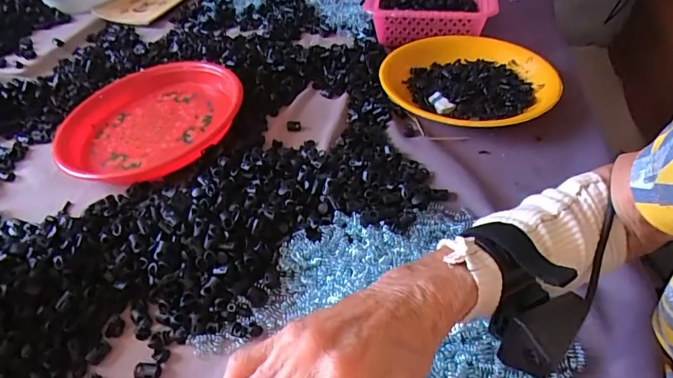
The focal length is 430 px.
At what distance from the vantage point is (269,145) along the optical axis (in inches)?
22.48

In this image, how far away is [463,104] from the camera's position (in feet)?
1.943

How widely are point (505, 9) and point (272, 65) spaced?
535 mm

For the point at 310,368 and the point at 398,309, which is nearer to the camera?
the point at 310,368

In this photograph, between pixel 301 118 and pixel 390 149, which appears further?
pixel 301 118

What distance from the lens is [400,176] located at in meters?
0.513

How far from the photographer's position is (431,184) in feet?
1.664

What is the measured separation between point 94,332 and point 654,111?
148.4cm

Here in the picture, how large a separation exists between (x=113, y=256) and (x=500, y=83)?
1.801 feet

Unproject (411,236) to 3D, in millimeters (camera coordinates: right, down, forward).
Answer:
(75, 47, 426)

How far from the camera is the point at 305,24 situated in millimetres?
827

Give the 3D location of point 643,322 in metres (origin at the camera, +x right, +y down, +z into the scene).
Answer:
(0.255, 0.111, 0.353)

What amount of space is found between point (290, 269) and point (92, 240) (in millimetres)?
203

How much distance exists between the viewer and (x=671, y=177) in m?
0.255

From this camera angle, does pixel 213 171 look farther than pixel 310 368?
Yes

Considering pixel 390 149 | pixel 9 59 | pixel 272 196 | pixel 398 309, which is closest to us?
pixel 398 309

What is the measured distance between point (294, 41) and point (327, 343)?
0.694 m

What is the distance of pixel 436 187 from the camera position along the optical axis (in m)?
0.502

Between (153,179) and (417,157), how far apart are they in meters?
0.333

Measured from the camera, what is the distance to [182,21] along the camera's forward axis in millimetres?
886

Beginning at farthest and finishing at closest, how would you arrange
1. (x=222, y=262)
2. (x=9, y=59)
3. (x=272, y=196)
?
1. (x=9, y=59)
2. (x=272, y=196)
3. (x=222, y=262)

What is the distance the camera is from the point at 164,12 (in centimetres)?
94.1

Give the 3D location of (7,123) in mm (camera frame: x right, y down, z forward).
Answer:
(-494, -98, 641)
